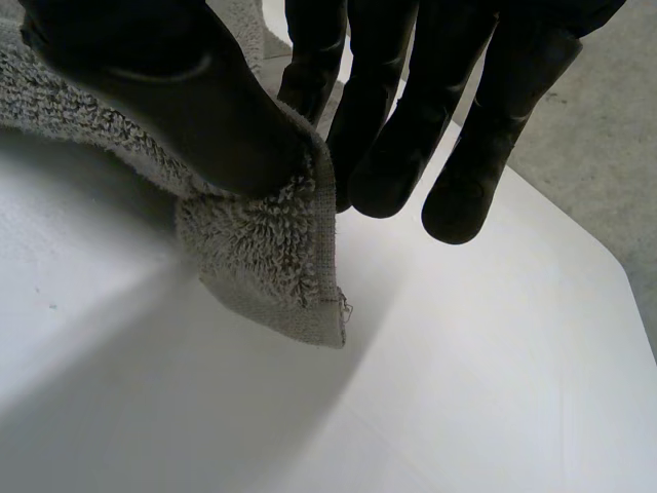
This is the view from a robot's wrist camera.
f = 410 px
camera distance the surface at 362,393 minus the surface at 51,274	3.7 cm
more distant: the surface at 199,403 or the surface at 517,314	the surface at 517,314
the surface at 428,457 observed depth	17.6 cm
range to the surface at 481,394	22.2 cm
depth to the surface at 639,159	53.6 cm
